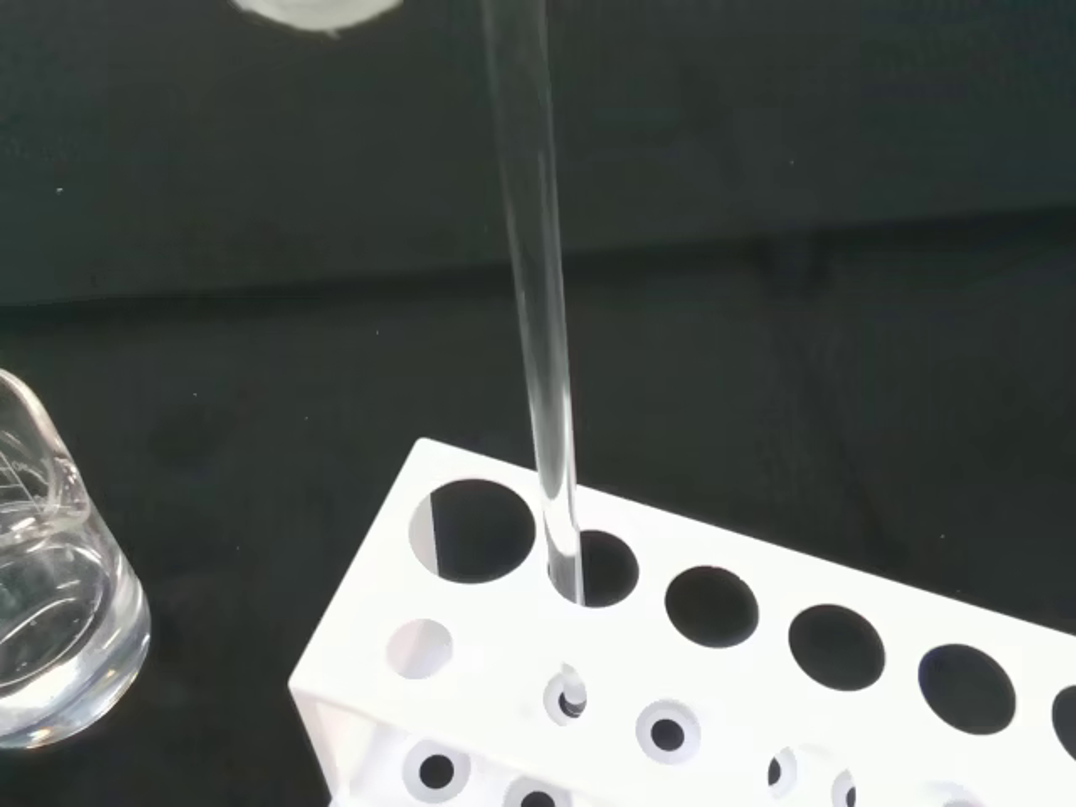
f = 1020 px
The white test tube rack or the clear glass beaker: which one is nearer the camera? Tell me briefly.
The nearer one is the white test tube rack.

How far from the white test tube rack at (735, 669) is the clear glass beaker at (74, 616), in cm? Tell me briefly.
My estimate is 20.3 cm.

